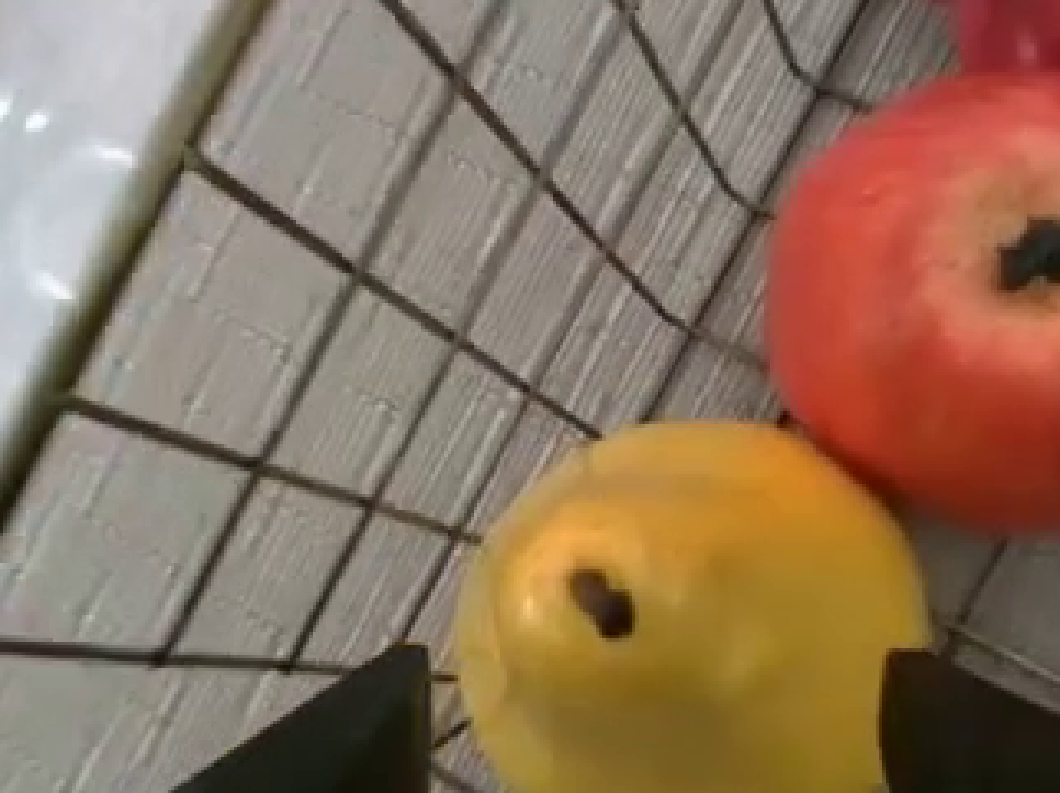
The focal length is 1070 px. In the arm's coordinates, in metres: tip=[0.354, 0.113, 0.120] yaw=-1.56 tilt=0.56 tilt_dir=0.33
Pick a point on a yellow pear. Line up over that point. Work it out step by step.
Yellow pear: at (692, 636)
Going straight down, the gripper lands at: (681, 694)
Offset right in the image: about 0.001 m
Offset up in the image: about 0.007 m
Image right, in the arm's axes = (cos(yaw), sin(yaw)) = (cos(-1.56), sin(-1.56)) = (0.011, -1.000)
Image up, in the arm's axes = (-sin(yaw), cos(yaw)) = (1.000, 0.011)
Move = offset right * image right + offset up * image up = 0.001 * (0.011, -1.000) + 0.007 * (1.000, 0.011) = (0.007, -0.001) m
Target = tip + move = (0.354, 0.113) + (0.007, -0.001) = (0.361, 0.112) m
Distance to move = sqrt(0.007^2 + (-0.001)^2) = 0.007 m
Already lined up (within 0.02 m)? 0.007 < 0.02, so yes
